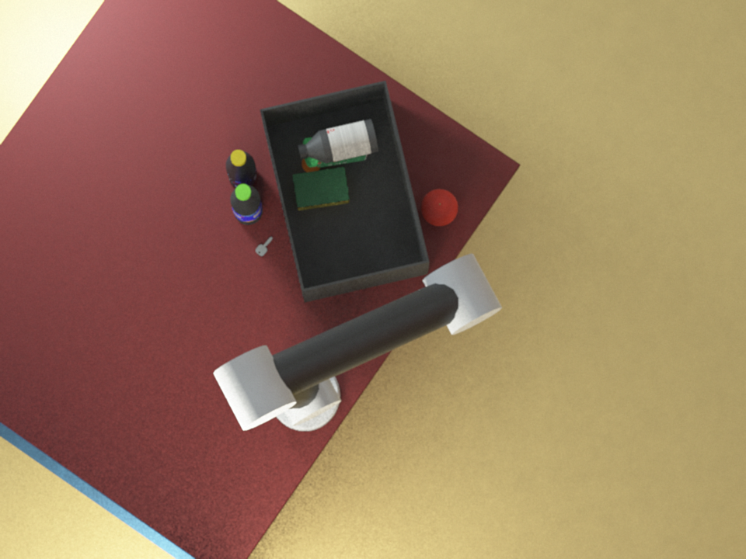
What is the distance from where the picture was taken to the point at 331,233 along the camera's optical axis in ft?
18.731

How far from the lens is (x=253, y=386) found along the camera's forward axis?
503.3 centimetres

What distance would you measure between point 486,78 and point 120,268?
112.6cm

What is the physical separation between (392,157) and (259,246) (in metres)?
0.330

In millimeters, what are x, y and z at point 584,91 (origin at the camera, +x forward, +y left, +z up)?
(6378, -487, 433)

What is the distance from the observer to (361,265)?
570.0 cm

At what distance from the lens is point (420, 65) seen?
6387 mm

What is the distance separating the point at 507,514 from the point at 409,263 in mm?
813

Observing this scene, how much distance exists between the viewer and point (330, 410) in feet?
18.459

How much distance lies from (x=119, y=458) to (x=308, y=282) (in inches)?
20.76

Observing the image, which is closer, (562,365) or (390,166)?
(390,166)

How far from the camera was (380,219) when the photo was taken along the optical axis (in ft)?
18.744

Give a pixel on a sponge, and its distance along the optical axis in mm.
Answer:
[321,189], 5682 mm

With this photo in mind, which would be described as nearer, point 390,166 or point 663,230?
point 390,166

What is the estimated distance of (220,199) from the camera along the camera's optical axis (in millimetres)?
5722

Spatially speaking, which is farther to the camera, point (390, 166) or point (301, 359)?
point (390, 166)

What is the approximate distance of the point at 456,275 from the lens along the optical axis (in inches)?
207.21

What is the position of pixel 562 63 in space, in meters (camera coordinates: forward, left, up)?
(6.387, -0.436, 0.498)
